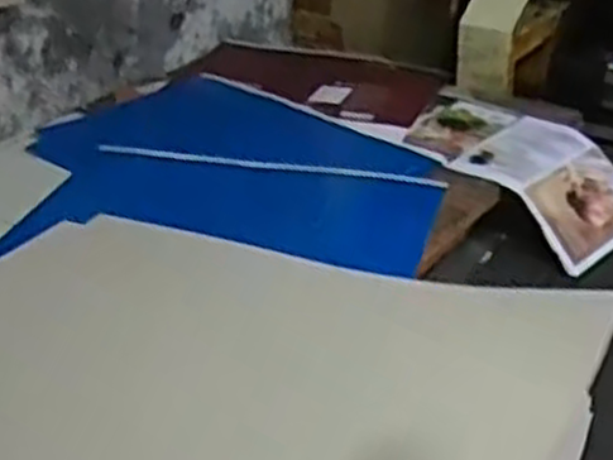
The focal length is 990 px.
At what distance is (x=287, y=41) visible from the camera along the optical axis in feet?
5.79

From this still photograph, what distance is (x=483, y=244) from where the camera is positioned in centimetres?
114.4

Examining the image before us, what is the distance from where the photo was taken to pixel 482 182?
3.759 ft

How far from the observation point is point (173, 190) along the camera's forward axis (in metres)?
1.32

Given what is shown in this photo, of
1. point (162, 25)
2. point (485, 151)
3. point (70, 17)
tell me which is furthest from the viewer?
point (162, 25)

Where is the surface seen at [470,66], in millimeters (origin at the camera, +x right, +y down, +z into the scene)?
(234, -233, 1400)

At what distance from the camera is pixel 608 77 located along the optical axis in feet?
4.73

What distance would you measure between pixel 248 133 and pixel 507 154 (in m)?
0.35

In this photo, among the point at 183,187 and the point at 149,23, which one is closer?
the point at 183,187

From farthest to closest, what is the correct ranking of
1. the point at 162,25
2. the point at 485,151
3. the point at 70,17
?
the point at 162,25
the point at 70,17
the point at 485,151

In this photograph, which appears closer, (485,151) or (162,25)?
(485,151)

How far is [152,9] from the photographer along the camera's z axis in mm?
1485

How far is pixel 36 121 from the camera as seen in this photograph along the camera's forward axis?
135.5 cm

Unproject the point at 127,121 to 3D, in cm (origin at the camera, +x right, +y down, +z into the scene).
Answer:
(-25.2, -15.2, 137.3)

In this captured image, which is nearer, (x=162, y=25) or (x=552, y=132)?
(x=552, y=132)

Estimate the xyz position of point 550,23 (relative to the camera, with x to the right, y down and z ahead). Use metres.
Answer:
(0.359, -0.305, 1.448)

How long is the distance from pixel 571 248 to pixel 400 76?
16.12 inches

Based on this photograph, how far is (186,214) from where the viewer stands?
4.310 ft

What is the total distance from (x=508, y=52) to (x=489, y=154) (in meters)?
0.23

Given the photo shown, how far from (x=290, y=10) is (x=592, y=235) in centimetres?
80.1

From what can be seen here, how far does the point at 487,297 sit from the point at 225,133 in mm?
809

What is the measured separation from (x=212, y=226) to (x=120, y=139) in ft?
0.62

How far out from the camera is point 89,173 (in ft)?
4.34
